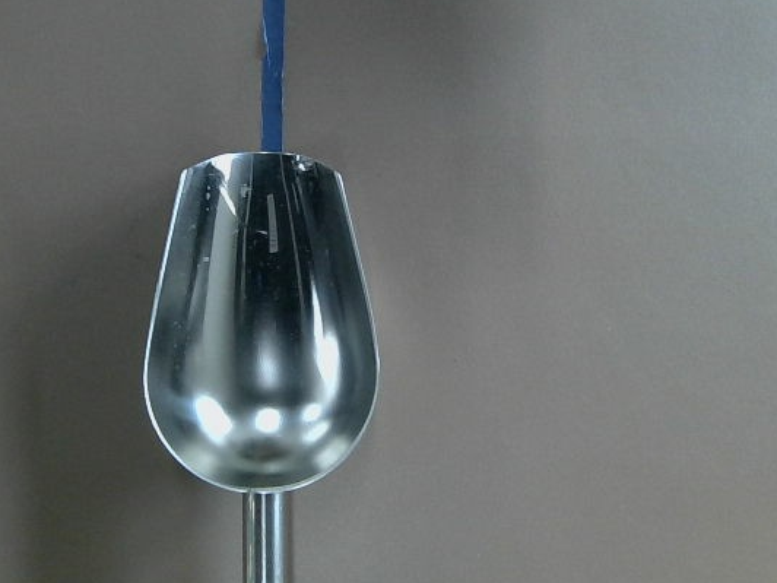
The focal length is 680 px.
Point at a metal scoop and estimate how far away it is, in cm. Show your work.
Pixel: (263, 361)
Edge pixels: (146, 394), (374, 394)
Size in the image = 374 − 146 = 228 px
Real size ≈ 9.7 cm
Distance from the camera = focal length × real size / size in the image = 680 × 9.7 / 228 = 28.9 cm
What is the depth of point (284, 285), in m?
0.285
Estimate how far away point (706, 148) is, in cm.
31.3
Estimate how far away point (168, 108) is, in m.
0.313
